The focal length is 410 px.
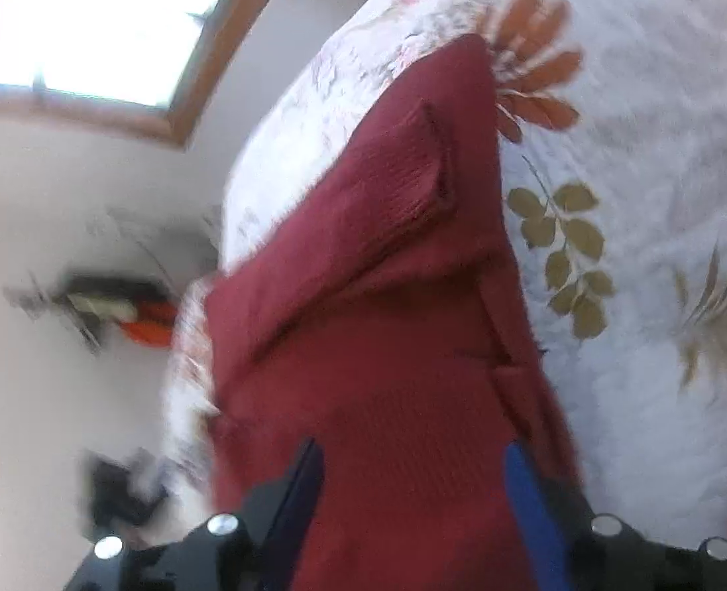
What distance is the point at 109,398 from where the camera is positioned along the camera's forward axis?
2.391 metres

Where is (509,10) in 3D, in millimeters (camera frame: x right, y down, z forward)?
(107, -239, 258)

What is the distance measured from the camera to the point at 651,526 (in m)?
0.139

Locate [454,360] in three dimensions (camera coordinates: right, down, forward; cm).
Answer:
(4.5, 3.2, 19.7)

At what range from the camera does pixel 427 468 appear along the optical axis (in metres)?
0.193

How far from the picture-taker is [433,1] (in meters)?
0.670

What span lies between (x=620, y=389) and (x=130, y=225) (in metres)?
3.434

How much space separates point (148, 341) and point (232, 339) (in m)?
2.624

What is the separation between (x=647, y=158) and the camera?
171 mm

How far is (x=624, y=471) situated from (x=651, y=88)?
0.210 m

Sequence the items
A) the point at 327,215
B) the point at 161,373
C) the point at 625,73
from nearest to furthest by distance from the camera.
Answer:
the point at 625,73 → the point at 327,215 → the point at 161,373

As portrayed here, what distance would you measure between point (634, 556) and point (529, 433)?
0.119 m

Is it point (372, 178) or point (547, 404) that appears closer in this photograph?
point (547, 404)

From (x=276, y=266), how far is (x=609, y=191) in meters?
0.253

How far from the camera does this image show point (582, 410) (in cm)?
19.1

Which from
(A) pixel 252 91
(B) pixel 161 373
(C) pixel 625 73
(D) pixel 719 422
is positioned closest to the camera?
(D) pixel 719 422

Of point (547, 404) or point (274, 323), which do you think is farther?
point (274, 323)

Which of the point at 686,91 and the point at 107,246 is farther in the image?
the point at 107,246

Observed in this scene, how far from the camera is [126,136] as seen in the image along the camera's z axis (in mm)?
2175

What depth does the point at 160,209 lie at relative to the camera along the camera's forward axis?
9.265ft

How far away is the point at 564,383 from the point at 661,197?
118 millimetres

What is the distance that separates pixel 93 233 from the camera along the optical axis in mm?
2662

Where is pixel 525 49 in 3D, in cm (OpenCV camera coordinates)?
(11.3, -19.1, 25.0)
